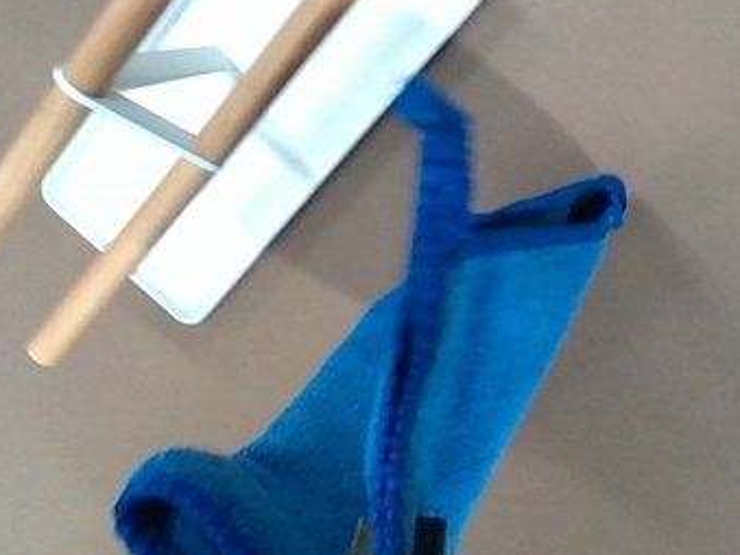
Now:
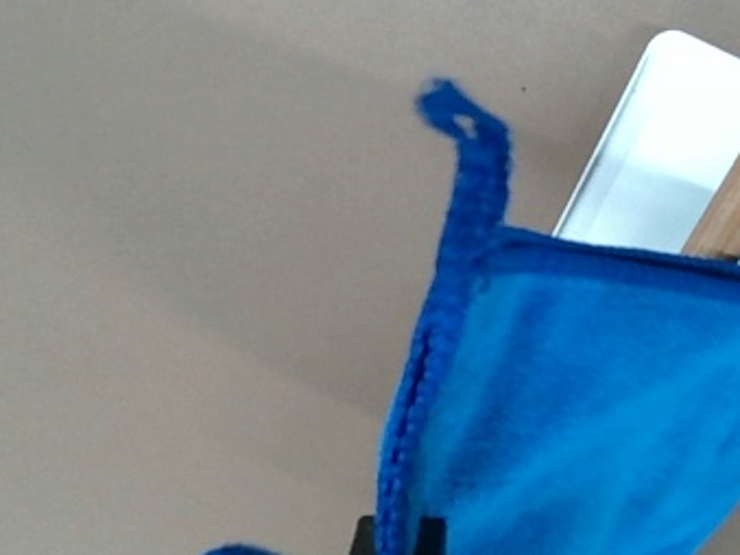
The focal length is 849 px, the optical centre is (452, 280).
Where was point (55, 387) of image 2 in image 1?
out of view
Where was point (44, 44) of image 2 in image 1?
out of view
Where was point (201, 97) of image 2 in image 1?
out of view
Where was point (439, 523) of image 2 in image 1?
on the gripper
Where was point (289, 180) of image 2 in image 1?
out of view
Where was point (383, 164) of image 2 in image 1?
out of view
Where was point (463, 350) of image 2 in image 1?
moved
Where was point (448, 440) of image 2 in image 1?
moved
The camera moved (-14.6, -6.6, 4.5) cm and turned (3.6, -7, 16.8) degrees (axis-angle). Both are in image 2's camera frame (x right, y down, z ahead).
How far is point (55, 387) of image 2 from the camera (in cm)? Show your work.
Same point in image 1: out of view, so can't triangulate
Estimated depth ≈ 44.0 cm
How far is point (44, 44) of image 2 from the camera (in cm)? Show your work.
Same point in image 1: out of view, so can't triangulate
Estimated depth ≈ 38.9 cm
